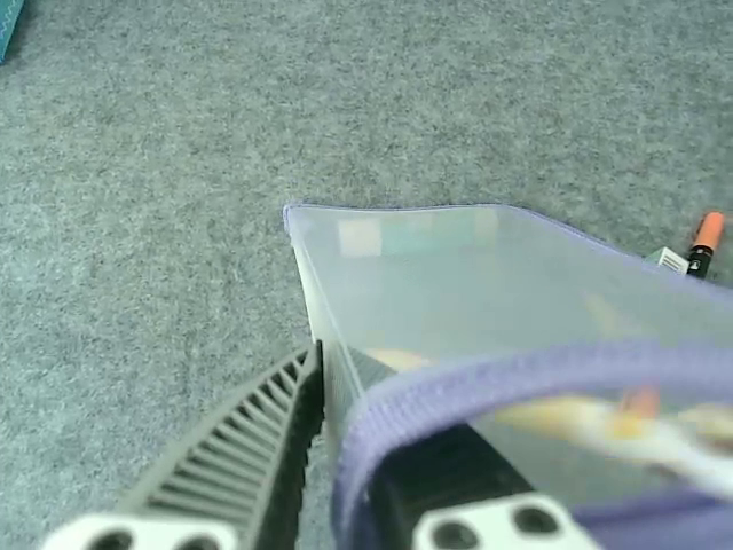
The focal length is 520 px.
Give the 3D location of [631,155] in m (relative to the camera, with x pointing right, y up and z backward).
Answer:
(0.158, 0.071, -0.306)

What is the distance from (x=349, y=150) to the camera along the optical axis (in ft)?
1.03

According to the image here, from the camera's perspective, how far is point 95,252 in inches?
11.66

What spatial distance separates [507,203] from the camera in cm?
29.8

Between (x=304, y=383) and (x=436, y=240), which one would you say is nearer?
(x=304, y=383)

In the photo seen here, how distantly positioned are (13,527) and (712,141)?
17.07 inches

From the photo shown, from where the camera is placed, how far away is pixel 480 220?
0.944 ft

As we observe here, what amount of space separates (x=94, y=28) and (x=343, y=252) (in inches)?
9.60

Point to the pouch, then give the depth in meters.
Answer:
[458, 276], 0.257 meters

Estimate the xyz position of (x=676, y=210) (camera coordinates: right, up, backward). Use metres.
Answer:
(0.177, 0.037, -0.294)

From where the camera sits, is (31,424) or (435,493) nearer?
(435,493)

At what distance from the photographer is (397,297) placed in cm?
24.3

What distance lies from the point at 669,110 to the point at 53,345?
0.38m

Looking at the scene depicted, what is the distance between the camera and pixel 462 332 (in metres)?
0.23

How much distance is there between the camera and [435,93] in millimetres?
324

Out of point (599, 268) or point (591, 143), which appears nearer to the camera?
point (599, 268)

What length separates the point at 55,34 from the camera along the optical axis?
34.8 cm

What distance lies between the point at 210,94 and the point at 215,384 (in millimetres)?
182
